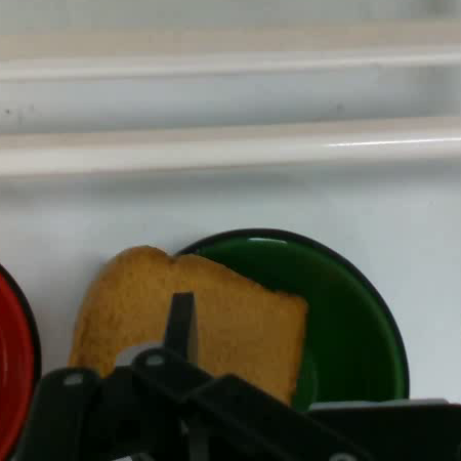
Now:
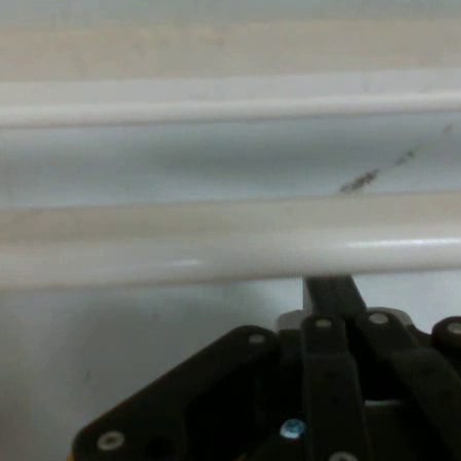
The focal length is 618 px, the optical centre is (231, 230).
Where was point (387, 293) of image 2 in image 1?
[297, 217]
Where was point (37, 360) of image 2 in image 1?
[69, 260]
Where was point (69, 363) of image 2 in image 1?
[90, 262]
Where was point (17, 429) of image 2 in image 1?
[57, 303]
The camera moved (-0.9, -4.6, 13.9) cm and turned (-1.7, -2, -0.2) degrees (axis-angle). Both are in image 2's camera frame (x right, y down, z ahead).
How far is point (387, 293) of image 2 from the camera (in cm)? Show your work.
Same point in image 1: (297, 217)
Lens distortion: small
Corrected for the turn = (297, 217) rotated by (1.7, 2, 0.2) degrees = (319, 199)
Parallax in y = 199 - 293 = -94 px
Pixels from centre = 199 - 230 = -31 px
Depth = (focal length · move down - pixels from centre · move ahead) / parallax = (618 · (-4.6) - (-31) · 13.9) / (-94) = (-2842.8 - (-430.9)) / (-94) = -2411.9 / (-94) = 25.7 cm
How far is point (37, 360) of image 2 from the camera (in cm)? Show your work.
Same point in image 1: (69, 260)
Lens distortion: small
Corrected for the turn = (69, 260) rotated by (1.7, 2, 0.2) degrees = (92, 241)
Parallax in y = 241 - 360 = -119 px
Pixels from centre = 241 - 230 = 11 px
Depth = (focal length · move down - pixels from centre · move ahead) / parallax = (618 · (-4.6) - 11 · 13.9) / (-119) = (-2842.8 - 152.9) / (-119) = -2995.7 / (-119) = 25.2 cm
